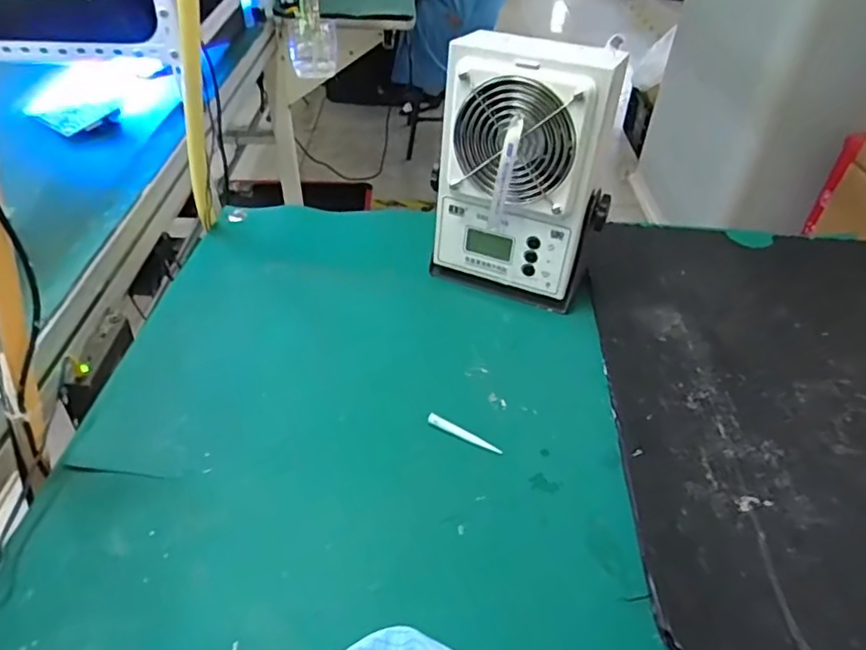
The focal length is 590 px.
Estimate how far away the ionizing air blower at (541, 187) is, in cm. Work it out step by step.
Edges: (542, 38), (511, 296)
Physical size: about 25.9 cm
Apparent size = sqrt((542 - 511)^2 + (296 - 38)^2) = 260 px
Distance = focal length * physical size / apparent size = 590 * 25.9 / 260 = 58.8 cm
